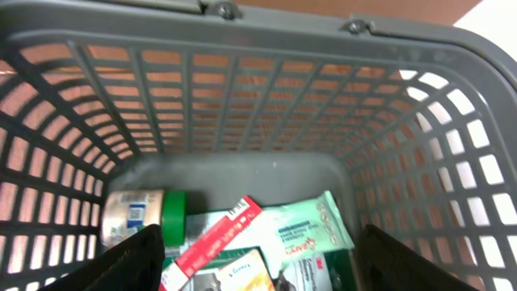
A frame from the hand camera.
Question: Which way sideways should the green lid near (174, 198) move so that it sits halfway across the photo horizontally?
Answer: Right.

Question: Left or right: in which direction does the basket near (356, 106) need to move to be horizontally centred, with the camera kept still?
Answer: Left.

Question: With the green lid as the reference, is the basket near (356, 106) down or up on screen?
Answer: Up.

